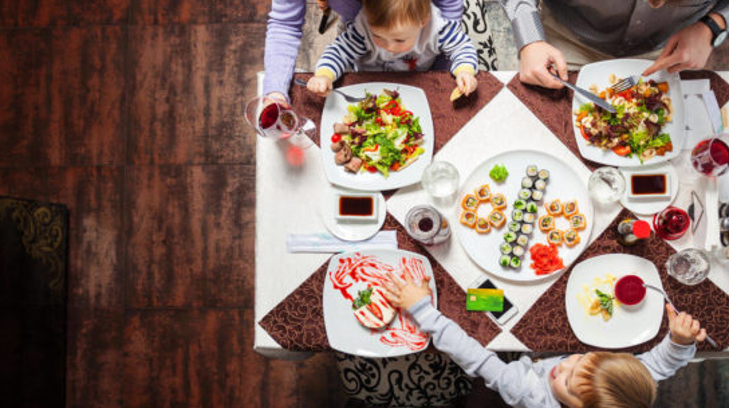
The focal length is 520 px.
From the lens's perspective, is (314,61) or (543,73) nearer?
(543,73)

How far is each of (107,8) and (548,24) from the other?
216 centimetres

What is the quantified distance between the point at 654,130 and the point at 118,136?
238 centimetres

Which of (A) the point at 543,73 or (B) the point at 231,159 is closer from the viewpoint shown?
(A) the point at 543,73

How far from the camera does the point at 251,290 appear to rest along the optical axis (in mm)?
2505

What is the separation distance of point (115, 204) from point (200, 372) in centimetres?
90

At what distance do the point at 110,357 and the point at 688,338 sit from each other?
2.44m

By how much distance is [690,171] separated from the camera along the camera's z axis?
1441 mm

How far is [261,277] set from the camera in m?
1.57

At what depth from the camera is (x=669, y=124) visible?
1440mm

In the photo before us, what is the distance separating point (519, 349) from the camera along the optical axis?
4.82ft

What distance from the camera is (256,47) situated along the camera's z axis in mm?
2534

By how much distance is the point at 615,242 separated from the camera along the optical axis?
146cm

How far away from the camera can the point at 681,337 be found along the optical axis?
1.34 m

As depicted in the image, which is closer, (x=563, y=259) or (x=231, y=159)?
(x=563, y=259)

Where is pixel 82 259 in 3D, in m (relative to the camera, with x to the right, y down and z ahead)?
(-1.35, 0.26, 2.61)

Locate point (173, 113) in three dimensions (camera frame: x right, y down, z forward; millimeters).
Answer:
(-929, -447, 2592)

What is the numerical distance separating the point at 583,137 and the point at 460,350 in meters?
0.71

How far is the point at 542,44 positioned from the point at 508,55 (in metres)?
0.85

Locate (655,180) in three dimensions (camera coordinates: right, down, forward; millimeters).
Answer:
(850, -68, 1440)

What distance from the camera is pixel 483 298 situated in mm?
1485
